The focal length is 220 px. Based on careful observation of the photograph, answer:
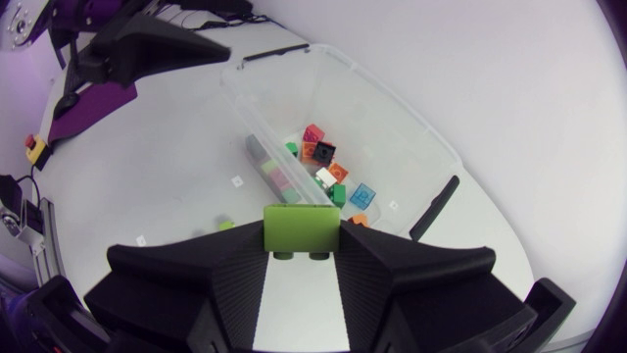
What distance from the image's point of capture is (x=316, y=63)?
0.33 meters

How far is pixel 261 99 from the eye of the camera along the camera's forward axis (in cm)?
32.2

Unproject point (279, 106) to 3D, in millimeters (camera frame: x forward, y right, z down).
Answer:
(357, -41, -97)

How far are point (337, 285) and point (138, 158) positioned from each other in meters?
0.42

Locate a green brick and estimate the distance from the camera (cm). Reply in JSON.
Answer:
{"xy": [301, 228], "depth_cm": 8.8}

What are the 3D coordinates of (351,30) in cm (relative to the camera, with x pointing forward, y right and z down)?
(55.3, 13.5, -38.9)

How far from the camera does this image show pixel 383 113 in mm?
293

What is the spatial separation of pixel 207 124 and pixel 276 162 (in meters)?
0.29

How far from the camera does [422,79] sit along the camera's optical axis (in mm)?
477

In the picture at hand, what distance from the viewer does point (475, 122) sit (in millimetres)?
413

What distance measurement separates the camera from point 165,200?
0.32 meters

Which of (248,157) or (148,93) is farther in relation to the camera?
(148,93)

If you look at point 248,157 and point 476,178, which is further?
point 476,178

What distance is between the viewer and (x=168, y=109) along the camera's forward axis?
428 mm

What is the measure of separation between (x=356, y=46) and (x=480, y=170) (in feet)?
1.61

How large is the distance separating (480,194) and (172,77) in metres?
0.86

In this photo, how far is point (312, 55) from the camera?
1.038ft

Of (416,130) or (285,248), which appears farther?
(416,130)
